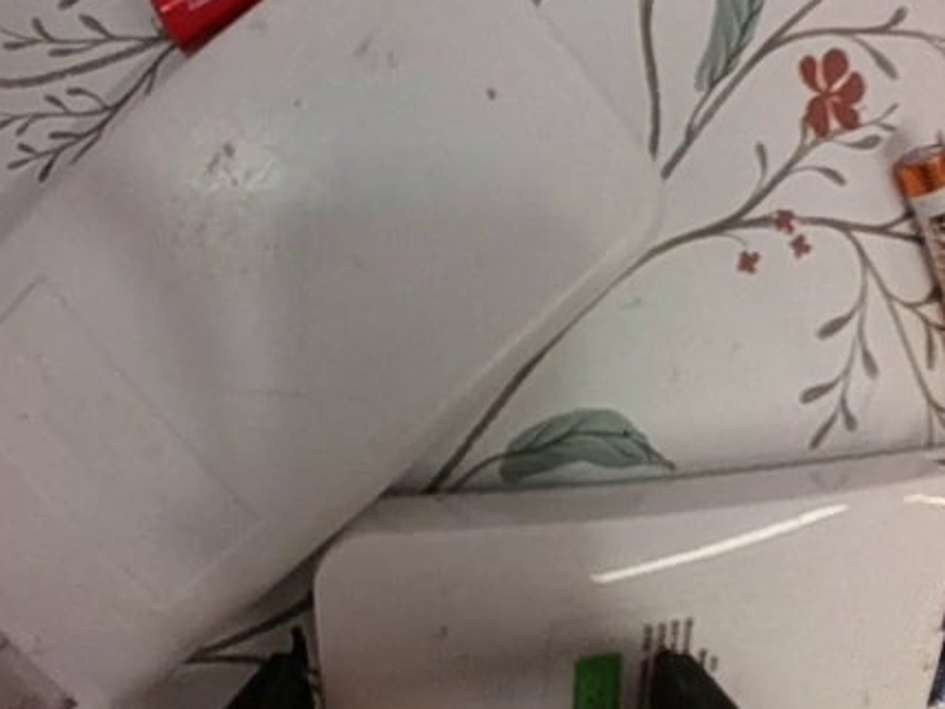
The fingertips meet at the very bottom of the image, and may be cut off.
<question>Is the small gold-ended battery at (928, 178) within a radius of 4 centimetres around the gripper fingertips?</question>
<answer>no</answer>
